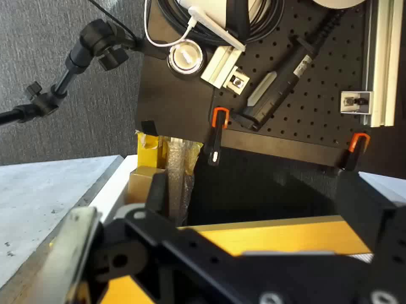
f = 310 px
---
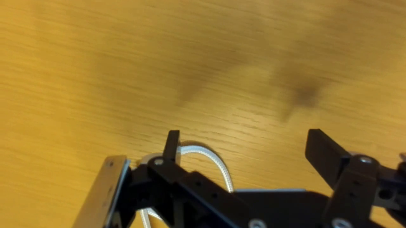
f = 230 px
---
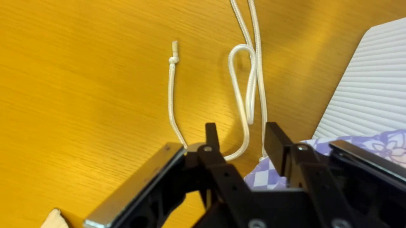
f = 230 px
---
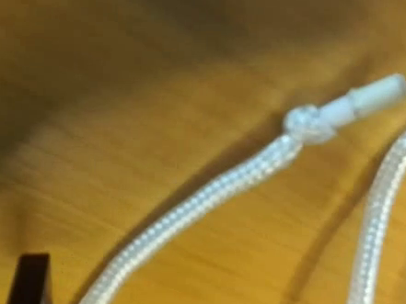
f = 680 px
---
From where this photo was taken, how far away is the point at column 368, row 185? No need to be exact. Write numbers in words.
nineteen centimetres
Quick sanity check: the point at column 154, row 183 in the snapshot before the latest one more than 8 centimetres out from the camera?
yes
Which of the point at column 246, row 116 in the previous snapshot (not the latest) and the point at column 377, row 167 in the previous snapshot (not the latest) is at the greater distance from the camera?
the point at column 246, row 116 in the previous snapshot (not the latest)
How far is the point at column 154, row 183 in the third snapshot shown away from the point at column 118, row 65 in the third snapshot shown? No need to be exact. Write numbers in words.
twenty-three centimetres
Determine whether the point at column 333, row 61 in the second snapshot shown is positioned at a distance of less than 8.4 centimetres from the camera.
no
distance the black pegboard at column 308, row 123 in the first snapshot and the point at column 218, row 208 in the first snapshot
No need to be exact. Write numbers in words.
ninety-four centimetres
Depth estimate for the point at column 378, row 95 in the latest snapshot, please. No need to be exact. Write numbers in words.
seventeen centimetres
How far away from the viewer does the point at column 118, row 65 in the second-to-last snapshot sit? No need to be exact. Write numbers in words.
twenty-nine centimetres
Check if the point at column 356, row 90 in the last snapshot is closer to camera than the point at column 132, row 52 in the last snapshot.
no
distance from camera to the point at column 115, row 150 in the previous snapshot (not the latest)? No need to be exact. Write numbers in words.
thirty-one centimetres
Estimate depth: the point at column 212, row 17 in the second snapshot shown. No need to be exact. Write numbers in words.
eighteen centimetres
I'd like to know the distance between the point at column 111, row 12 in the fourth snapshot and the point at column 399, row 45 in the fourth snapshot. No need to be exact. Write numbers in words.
seven centimetres
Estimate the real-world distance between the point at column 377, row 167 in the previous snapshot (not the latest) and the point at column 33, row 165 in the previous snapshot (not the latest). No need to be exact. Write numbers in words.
thirty-eight centimetres
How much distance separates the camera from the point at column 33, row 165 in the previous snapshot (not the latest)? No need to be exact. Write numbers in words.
thirty-two centimetres
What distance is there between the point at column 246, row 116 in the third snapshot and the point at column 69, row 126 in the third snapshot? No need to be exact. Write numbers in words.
twenty-three centimetres
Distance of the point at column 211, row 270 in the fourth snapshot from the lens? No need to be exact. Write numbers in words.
eighteen centimetres
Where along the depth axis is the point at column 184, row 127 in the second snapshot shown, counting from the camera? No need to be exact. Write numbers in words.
twenty centimetres
